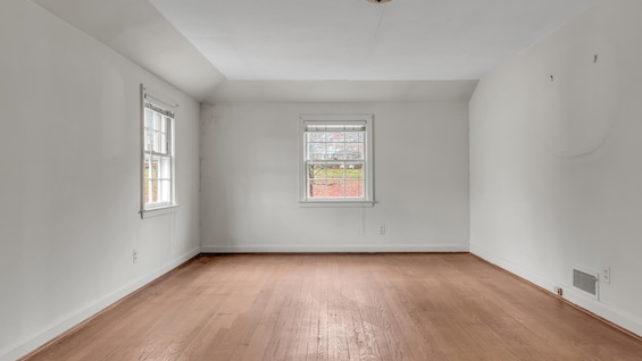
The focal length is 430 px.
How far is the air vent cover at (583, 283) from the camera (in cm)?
348.6
